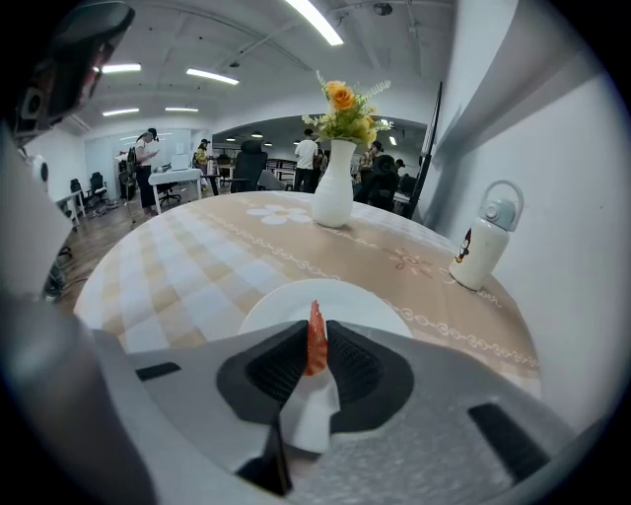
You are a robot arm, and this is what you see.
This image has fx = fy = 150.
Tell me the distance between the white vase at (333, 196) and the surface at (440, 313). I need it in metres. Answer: 0.30
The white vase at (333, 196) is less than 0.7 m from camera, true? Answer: Yes.
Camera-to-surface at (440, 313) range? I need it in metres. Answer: 0.16
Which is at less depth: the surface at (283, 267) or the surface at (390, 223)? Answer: surface at (283, 267)
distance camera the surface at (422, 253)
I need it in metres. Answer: 0.32
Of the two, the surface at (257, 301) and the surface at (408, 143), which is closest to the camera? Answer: surface at (257, 301)
